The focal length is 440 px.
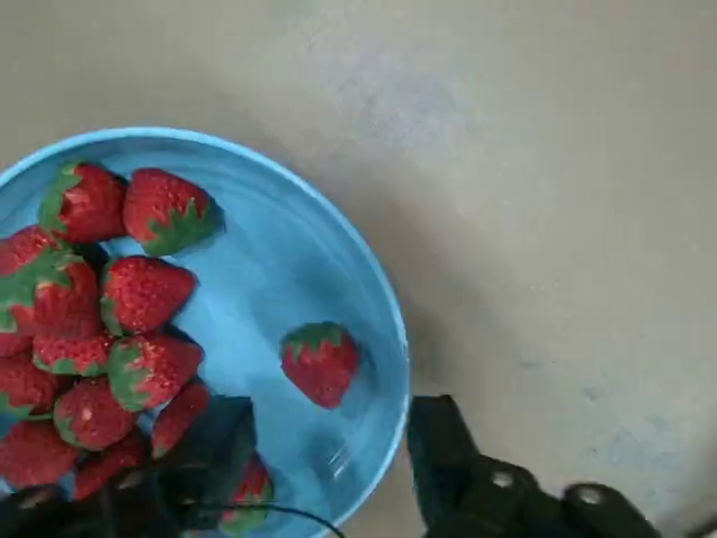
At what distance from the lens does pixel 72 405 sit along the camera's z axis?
0.177 m

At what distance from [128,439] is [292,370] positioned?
0.089 meters

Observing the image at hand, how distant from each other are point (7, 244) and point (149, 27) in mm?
102

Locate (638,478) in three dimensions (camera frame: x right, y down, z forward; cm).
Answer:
(13.9, 10.3, 21.5)

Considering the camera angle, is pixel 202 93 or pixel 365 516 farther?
pixel 365 516

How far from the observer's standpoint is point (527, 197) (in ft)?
0.601

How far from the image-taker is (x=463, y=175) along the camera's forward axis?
0.182 m

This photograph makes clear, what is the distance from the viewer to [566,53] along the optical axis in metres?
0.169

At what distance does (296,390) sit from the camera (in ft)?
0.670

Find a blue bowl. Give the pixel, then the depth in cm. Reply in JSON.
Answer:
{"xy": [270, 280], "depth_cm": 19.1}

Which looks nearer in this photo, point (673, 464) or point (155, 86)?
point (155, 86)

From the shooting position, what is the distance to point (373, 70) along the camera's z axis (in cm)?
17.3

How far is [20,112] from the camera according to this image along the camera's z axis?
18.0cm

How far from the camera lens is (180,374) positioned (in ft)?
0.586

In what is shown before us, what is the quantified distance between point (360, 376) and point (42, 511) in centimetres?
12.9

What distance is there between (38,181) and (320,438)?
0.162 meters

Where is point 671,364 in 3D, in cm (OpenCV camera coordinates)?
(14.4, 4.3, 20.0)

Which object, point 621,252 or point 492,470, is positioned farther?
point 621,252
